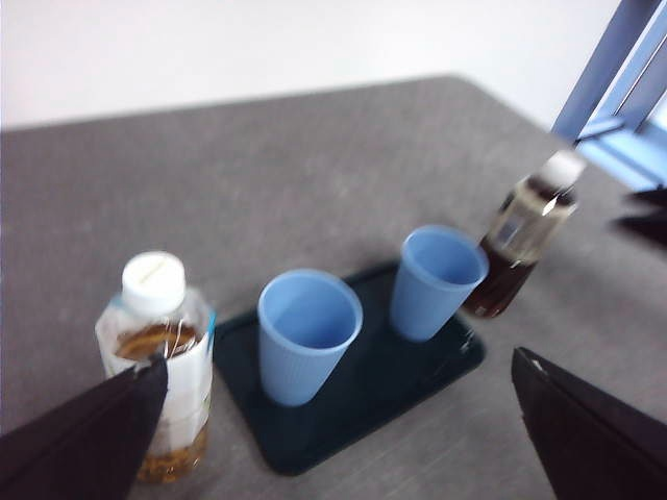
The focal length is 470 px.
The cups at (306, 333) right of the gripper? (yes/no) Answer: no
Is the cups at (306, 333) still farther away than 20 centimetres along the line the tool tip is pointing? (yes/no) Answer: yes
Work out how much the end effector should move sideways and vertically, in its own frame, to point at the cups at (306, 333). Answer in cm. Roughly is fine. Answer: left by 3 and down by 16
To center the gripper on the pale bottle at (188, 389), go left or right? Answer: left
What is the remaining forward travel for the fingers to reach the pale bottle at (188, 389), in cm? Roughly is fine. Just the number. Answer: 13
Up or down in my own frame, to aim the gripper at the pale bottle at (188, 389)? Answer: down
